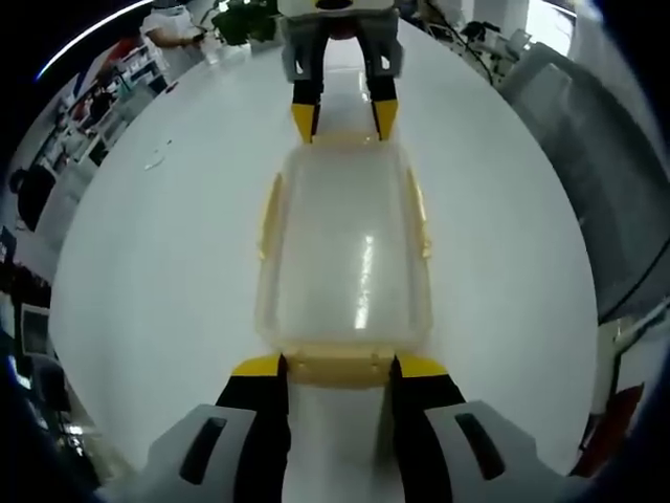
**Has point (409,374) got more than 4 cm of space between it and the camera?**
yes

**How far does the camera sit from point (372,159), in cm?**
18.2 cm

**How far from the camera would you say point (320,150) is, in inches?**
7.6 in

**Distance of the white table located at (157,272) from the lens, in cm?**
16.4 cm

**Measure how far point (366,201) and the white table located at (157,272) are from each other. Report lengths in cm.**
20.9 cm

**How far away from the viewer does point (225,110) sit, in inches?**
10.7 in

